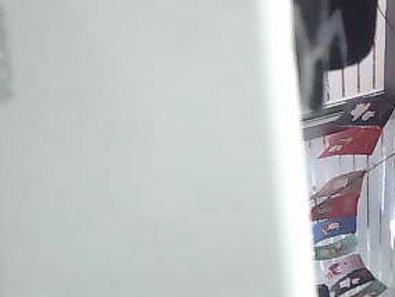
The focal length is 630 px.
1. does the surface at (195,258) exceed 0.04 m in distance from the camera
(1) Yes (2) No
(1)
2. Which is nearest the camera out of the surface at (107,113) and the surface at (382,267)?
(1) the surface at (107,113) (2) the surface at (382,267)
(1)
3. Which object lies further away from the lens, the surface at (153,243) or the surface at (394,272)?
(1) the surface at (394,272) (2) the surface at (153,243)
(1)
4. Measure the surface at (382,267) to the surface at (153,243), straight line.
(1) 1.76 m (2) 3.67 m
(2)
